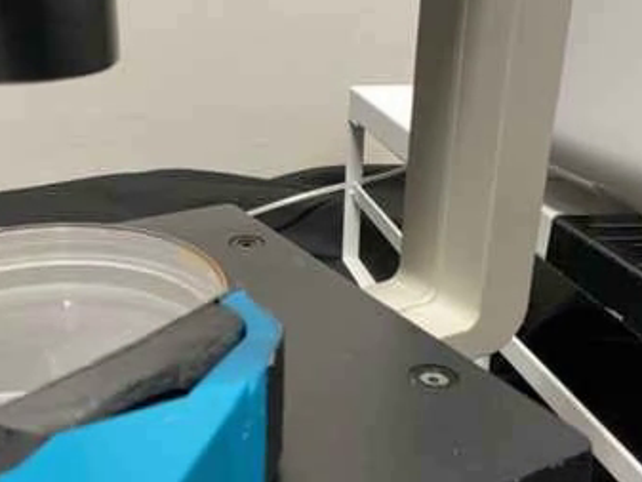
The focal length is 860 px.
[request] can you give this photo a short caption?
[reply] blue and black gripper by a clear round dish
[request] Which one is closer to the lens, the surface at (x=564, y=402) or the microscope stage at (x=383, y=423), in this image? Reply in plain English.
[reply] Comparing the surface at (x=564, y=402) with the microscope stage at (x=383, y=423), the nearer to the camera is the microscope stage at (x=383, y=423).
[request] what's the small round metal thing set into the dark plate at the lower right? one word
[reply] screw
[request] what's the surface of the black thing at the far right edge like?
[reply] ridged with parallel lines
